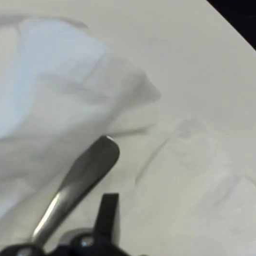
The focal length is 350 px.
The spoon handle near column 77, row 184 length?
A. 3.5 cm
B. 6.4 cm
B
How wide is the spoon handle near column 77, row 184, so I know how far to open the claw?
1.5 cm.
